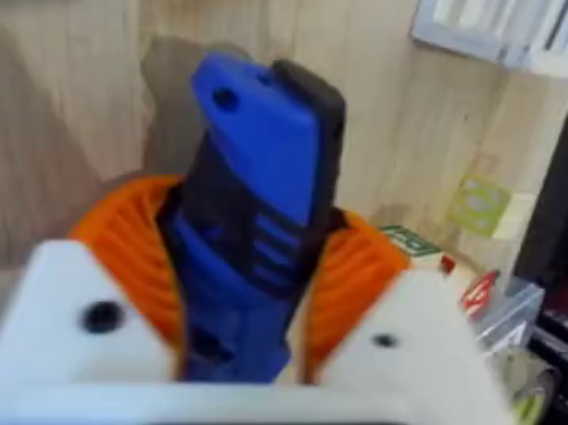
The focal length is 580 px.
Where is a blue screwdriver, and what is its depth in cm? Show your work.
Position in the image: (253, 206)
Opposite edges: (162, 212), (328, 231)
Size in the image = √((328 − 162)² + (231 − 212)²) = 167 px
Physical size ≈ 5.2 cm
Distance = focal length × physical size / size in the image = 580 × 5.2 / 167 = 18.1 cm
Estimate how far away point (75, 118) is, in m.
0.174
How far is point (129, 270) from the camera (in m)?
0.156
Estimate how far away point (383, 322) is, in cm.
13.6
